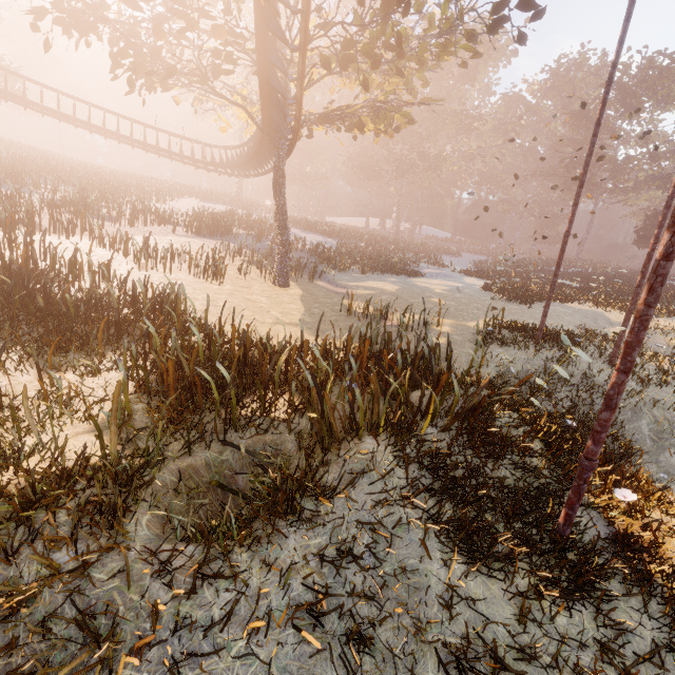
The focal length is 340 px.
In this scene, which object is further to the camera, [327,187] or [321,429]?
[327,187]

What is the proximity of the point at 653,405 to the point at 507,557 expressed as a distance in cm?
736

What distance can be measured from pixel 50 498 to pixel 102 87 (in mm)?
103564

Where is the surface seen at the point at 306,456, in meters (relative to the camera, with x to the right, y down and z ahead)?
(-0.44, 1.67, 4.76)

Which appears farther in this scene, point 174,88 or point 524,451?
point 174,88

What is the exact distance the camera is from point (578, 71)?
197 ft

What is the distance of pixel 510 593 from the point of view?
4117 millimetres

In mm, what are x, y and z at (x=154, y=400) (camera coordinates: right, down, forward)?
(-3406, 1168, 6281)

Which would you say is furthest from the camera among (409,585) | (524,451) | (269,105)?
(269,105)

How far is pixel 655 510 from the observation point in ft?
20.0

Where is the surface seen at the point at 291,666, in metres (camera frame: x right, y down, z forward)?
(-0.41, 2.96, 3.04)

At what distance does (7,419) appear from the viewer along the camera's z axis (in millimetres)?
5090

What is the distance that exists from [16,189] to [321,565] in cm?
2082

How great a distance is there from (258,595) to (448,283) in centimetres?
2379

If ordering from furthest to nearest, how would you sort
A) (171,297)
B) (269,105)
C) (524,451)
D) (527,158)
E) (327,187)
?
(527,158), (327,187), (269,105), (171,297), (524,451)

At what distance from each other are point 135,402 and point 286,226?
11426mm

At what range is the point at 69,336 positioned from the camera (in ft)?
25.0

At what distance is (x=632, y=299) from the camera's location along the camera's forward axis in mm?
9930

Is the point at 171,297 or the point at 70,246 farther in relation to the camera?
the point at 70,246

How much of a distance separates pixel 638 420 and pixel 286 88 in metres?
15.7

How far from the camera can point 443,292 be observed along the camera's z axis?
20.3m

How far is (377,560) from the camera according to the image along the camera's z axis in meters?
3.75

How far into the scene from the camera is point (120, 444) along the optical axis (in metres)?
4.85
